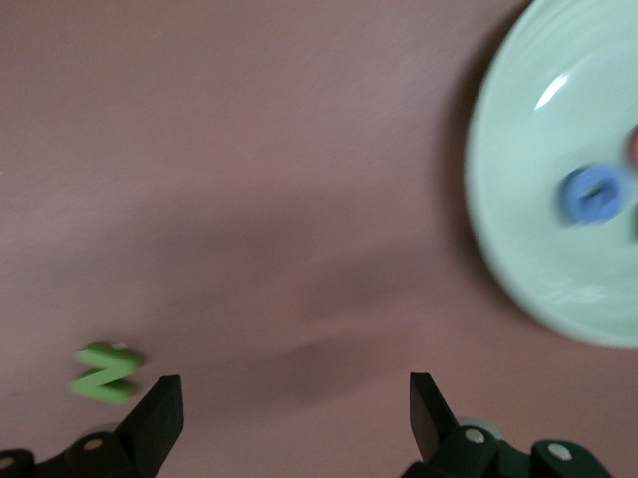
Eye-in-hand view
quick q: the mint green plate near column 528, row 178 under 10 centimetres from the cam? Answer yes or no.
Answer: no
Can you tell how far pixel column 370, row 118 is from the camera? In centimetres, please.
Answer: The depth is 20.1 centimetres.
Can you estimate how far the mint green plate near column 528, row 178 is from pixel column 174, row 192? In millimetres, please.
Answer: Best guess: 189 millimetres.
